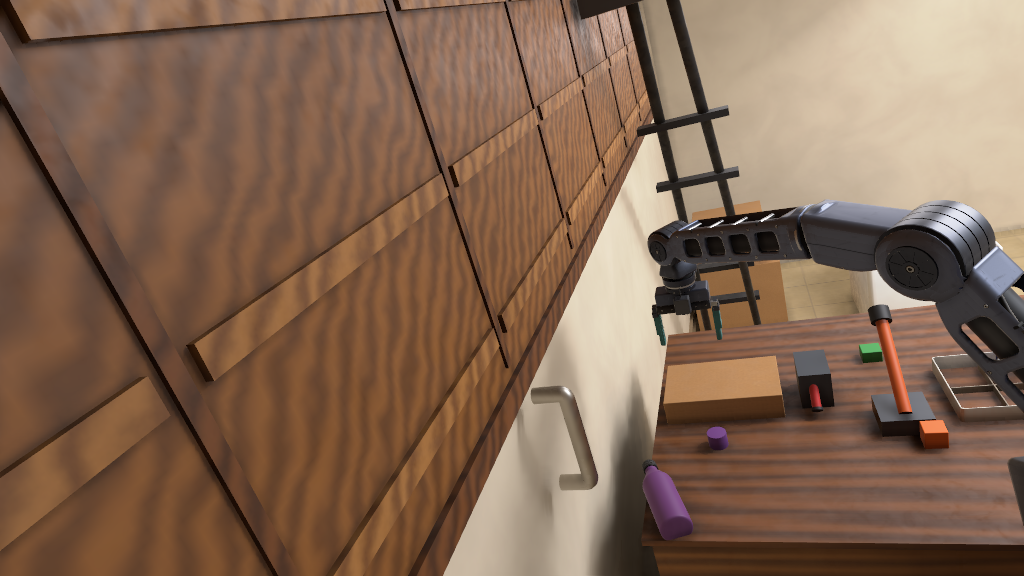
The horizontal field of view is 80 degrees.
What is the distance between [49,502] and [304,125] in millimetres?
364

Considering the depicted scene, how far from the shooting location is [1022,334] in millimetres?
766

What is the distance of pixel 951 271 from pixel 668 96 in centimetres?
353.8

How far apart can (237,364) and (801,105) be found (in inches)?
163.35

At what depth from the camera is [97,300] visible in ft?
1.210

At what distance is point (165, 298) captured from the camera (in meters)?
0.411

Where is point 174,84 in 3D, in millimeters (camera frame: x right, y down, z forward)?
(-243, -147, 442)

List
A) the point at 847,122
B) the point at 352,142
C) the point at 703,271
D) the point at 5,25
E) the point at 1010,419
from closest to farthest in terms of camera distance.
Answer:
the point at 5,25
the point at 352,142
the point at 1010,419
the point at 703,271
the point at 847,122

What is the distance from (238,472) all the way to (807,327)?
1731 mm

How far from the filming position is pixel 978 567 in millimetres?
1080

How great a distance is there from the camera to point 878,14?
3.554 m

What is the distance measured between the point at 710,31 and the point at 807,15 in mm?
551

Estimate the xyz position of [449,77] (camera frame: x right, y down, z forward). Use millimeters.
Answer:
(-90, -302, 878)

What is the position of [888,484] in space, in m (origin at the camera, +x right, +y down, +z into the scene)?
(0.743, 0.388, 1.210)

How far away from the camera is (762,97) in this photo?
3912mm

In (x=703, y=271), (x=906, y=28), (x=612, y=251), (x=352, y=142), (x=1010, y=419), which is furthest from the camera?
(x=906, y=28)

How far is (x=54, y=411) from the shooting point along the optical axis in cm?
33.8

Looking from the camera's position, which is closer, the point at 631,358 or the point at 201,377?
the point at 201,377

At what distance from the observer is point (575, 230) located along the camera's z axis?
1.383 meters

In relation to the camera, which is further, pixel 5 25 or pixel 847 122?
pixel 847 122

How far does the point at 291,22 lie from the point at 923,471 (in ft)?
4.435

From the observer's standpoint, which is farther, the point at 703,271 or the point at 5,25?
the point at 703,271

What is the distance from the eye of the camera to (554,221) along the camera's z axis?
1.246 meters
